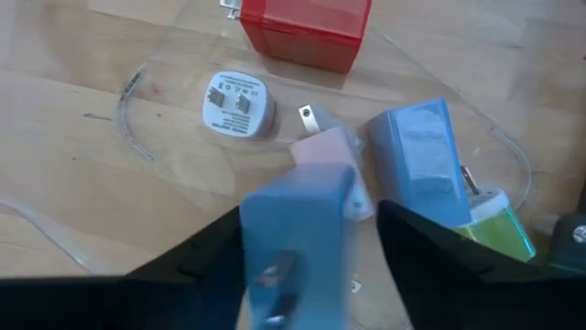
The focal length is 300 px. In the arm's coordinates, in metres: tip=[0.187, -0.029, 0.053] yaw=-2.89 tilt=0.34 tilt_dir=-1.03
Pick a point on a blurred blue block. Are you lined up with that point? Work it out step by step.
Blurred blue block: pixel (298, 233)
Spot straight below the gripper: (320, 213)
Gap right in the image ≈ -0.006 m
Gap up in the image ≈ 0.001 m
Image right, in the arm's axes = (cos(yaw), sin(yaw)) = (cos(-2.89), sin(-2.89)) = (-0.969, -0.249)
Image up, in the arm's axes = (-sin(yaw), cos(yaw)) = (0.249, -0.969)
Move = gap right × image right + gap up × image up = -0.006 × (-0.969, -0.249) + 0.001 × (0.249, -0.969) = (0.006, 0.001) m
New position = tip + move = (0.187, -0.029) + (0.006, 0.001) = (0.193, -0.028) m
Length of the move = √(0.006² + 0.001²) = 0.006 m
Lined up (within 0.02 m)? 0.006 < 0.02, so yes
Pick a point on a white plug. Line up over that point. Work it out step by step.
White plug: pixel (236, 105)
Spot straight below the gripper: (320, 213)
Gap right in the image ≈ -0.039 m
Gap up in the image ≈ 0.043 m
Image right, in the arm's axes = (cos(yaw), sin(yaw)) = (cos(-2.89), sin(-2.89)) = (-0.969, -0.249)
Image up, in the arm's axes = (-sin(yaw), cos(yaw)) = (0.249, -0.969)
Move = gap right × image right + gap up × image up = -0.039 × (-0.969, -0.249) + 0.043 × (0.249, -0.969) = (0.048, -0.032) m
New position = tip + move = (0.187, -0.029) + (0.048, -0.032) = (0.235, -0.061) m
Length of the move = √(0.048² + (-0.032)²) = 0.058 m
Lined up to begin with (within 0.02 m)? 0.058 ≥ 0.02, so no
